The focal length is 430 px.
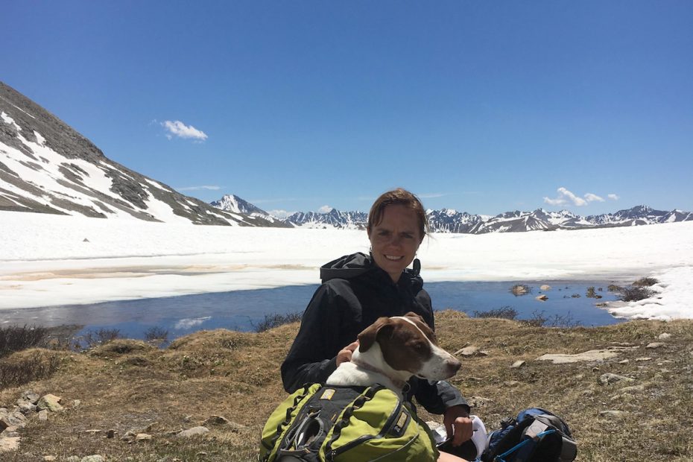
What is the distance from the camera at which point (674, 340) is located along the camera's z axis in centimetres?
887

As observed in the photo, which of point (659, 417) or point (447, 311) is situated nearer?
point (659, 417)

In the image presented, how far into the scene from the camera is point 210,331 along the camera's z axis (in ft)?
44.4

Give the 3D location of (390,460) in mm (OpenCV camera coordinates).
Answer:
(207, 1089, 2037)

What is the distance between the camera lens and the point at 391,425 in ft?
6.98

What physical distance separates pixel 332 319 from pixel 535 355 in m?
8.62

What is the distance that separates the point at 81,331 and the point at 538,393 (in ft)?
46.8

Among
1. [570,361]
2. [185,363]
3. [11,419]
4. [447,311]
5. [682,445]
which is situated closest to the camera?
[682,445]

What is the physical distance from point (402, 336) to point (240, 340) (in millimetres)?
10925

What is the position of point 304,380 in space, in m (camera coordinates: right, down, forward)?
(-0.28, 0.98, 2.81)

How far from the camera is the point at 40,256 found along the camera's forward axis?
3228cm

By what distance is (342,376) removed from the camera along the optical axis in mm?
2621

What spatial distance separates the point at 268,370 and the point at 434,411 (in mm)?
8609

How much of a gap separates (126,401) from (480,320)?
10.6 meters

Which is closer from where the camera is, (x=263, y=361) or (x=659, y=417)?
(x=659, y=417)

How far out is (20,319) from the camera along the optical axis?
15.3 m

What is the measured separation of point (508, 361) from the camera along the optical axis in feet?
31.9

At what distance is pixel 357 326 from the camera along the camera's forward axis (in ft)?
9.94

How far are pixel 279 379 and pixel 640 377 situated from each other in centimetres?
748

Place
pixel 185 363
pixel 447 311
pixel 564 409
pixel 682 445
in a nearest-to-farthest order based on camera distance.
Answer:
pixel 682 445 < pixel 564 409 < pixel 185 363 < pixel 447 311

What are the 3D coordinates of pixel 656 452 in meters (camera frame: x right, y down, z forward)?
(2.94, 2.10, 4.06)

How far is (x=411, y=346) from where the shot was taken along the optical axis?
2.84 meters

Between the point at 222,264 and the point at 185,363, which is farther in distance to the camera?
the point at 222,264
